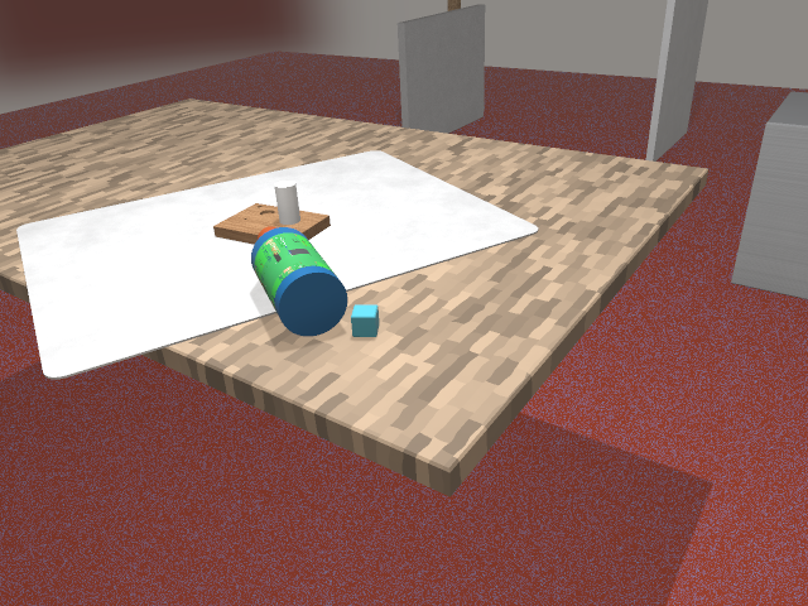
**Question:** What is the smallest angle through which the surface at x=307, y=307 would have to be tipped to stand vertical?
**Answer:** roughly 0°

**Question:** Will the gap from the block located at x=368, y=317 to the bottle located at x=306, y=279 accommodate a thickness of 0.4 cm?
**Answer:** yes

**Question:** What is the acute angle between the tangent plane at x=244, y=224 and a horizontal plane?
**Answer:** roughly 0°

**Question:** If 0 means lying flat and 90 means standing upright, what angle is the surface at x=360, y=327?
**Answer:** roughly 90°

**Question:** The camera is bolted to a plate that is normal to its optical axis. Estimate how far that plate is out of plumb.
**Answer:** roughly 29°

